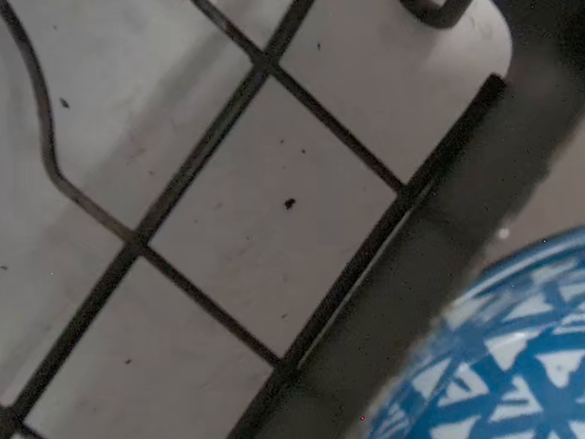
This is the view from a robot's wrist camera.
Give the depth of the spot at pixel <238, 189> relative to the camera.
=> 11.9 cm
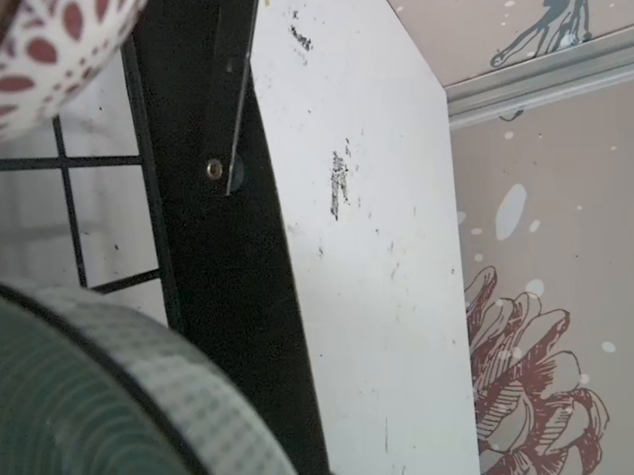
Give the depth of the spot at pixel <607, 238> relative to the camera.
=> 61.3 cm
